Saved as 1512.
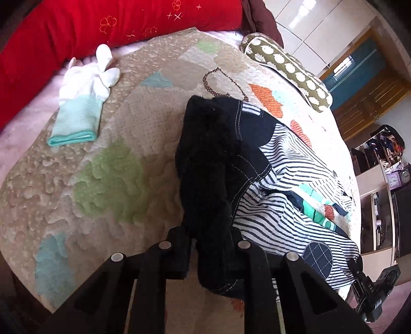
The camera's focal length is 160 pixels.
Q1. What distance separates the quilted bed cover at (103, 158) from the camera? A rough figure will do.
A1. Approx. 15 centimeters.

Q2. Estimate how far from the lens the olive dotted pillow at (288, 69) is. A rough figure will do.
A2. Approx. 41 centimeters.

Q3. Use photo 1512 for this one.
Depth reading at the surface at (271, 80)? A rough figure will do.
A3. Approx. 38 centimeters.

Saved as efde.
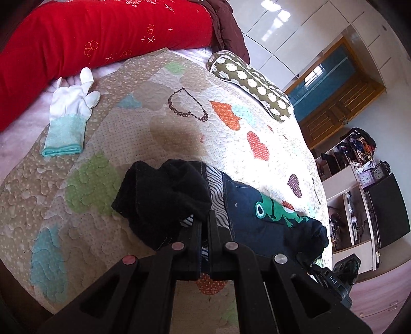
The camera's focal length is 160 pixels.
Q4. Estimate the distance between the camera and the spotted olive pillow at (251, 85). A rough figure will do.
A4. Approx. 53 centimeters.

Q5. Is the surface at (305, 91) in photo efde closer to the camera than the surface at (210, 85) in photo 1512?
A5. No.

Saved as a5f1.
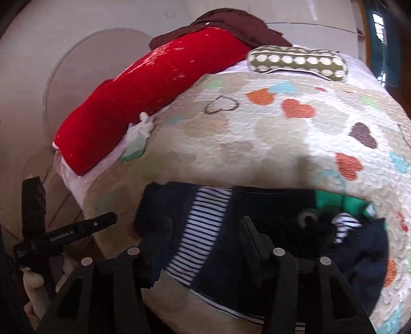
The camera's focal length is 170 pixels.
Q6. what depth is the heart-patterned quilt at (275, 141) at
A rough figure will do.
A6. Approx. 28 centimeters.

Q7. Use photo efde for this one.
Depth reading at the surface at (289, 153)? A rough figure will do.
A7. Approx. 51 centimeters.

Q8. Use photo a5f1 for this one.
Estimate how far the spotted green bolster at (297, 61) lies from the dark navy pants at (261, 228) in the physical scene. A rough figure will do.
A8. Approx. 60 centimeters.

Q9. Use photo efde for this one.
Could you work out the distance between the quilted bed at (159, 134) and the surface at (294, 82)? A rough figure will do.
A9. Approx. 285 centimeters.

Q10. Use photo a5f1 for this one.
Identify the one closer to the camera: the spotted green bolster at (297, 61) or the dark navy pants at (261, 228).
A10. The dark navy pants.

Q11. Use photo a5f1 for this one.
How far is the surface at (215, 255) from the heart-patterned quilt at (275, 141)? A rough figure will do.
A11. Approx. 22 centimeters.

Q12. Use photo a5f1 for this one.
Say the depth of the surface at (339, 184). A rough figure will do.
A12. Approx. 19 centimeters.

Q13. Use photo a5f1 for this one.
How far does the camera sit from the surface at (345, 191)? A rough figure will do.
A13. Approx. 18 centimeters.

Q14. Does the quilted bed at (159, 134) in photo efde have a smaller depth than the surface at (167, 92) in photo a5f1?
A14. Yes.

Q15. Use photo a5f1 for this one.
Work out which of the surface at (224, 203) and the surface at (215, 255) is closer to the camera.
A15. The surface at (215, 255).

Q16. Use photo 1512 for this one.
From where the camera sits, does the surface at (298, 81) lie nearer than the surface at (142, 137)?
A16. No.

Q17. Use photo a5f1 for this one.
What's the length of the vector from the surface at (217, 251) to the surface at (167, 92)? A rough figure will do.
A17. Approx. 55 centimeters.

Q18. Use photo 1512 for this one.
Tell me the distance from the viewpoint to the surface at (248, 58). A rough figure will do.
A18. Approx. 41 centimeters.

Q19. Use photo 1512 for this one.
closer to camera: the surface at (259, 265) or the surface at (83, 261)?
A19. The surface at (259, 265).

